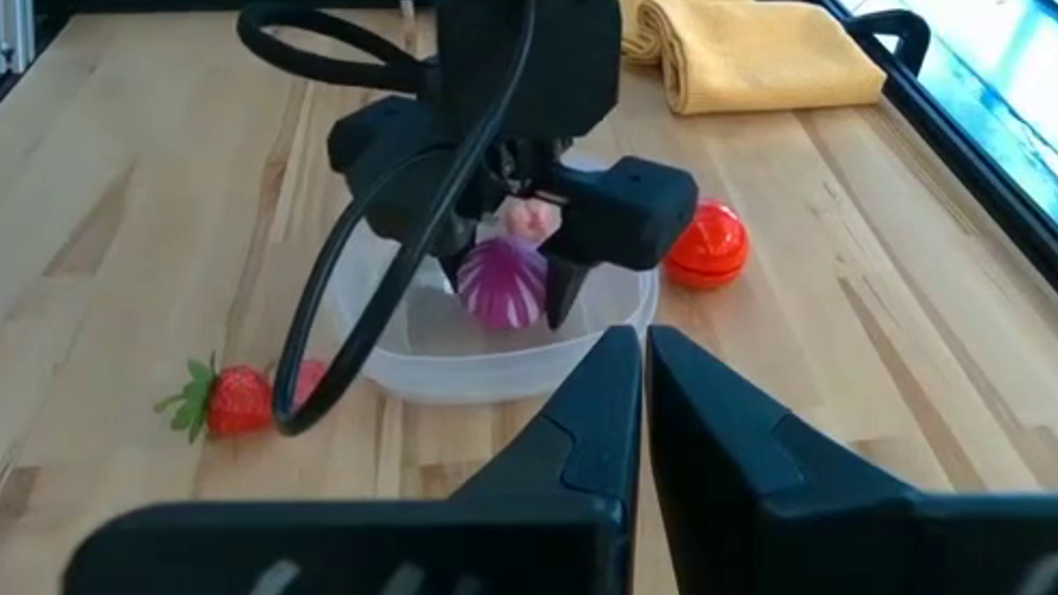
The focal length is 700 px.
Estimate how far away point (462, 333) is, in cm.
39.6
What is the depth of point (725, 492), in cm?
6.6
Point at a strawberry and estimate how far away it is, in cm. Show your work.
Position in the image: (220, 404)
Edge pixels: (209, 365), (217, 436)
Apparent size = √((217 - 209)² + (436 - 365)²) = 71 px
Real size ≈ 3.5 cm
Distance = focal length × real size / apparent size = 700 × 3.5 / 71 = 34.5 cm
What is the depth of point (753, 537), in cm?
5.8
